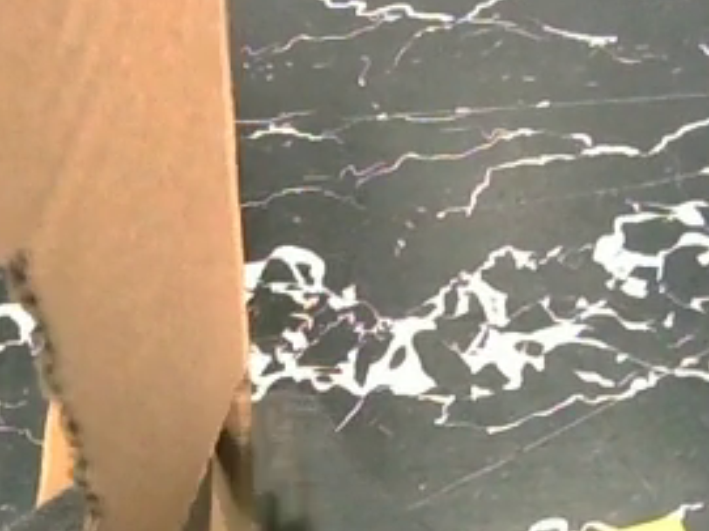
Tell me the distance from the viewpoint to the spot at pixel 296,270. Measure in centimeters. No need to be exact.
Approx. 36 cm.
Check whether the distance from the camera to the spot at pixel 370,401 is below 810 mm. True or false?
True.
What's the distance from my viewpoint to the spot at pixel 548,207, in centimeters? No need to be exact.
Approx. 37 cm.
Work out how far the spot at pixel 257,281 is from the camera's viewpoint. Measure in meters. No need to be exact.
Approx. 0.36 m.
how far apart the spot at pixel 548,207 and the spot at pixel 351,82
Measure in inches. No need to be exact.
Approx. 4 in.
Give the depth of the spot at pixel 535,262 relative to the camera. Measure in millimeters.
Approx. 356 mm.
